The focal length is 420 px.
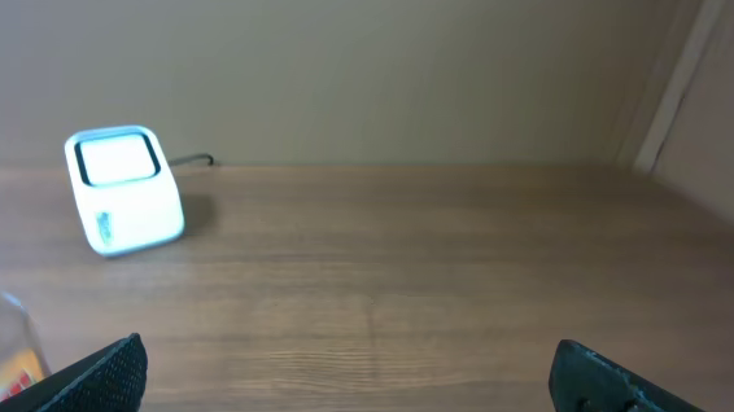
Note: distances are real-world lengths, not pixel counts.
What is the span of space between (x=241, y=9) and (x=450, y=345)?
1.458 feet

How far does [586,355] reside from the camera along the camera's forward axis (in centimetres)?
8.4

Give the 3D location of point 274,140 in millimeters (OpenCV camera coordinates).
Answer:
(-131, -92, 589)

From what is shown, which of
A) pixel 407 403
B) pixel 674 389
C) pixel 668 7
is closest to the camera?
pixel 407 403

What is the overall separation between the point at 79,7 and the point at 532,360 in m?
0.599

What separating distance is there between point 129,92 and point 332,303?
400 mm

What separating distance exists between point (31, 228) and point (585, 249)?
592 mm

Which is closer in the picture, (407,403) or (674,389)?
(407,403)

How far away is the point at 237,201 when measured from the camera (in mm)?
507

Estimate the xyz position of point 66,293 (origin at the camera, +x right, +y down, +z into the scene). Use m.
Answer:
(-0.259, 0.076, 0.349)

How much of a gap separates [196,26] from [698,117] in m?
0.699

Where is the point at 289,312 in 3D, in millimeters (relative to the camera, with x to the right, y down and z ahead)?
(-64, 89, 347)

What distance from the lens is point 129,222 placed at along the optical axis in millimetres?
395

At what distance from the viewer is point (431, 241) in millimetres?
454

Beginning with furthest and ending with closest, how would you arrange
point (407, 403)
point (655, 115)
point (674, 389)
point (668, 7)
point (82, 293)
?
1. point (655, 115)
2. point (668, 7)
3. point (82, 293)
4. point (674, 389)
5. point (407, 403)

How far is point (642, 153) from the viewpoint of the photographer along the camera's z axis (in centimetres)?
69.1

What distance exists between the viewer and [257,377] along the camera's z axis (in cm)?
29.0

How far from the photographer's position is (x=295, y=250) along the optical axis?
425mm

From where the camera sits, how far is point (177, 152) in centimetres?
57.8

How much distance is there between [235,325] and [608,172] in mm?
587

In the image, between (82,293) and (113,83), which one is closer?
(82,293)

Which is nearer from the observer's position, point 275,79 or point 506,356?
point 506,356

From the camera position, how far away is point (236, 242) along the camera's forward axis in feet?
1.413
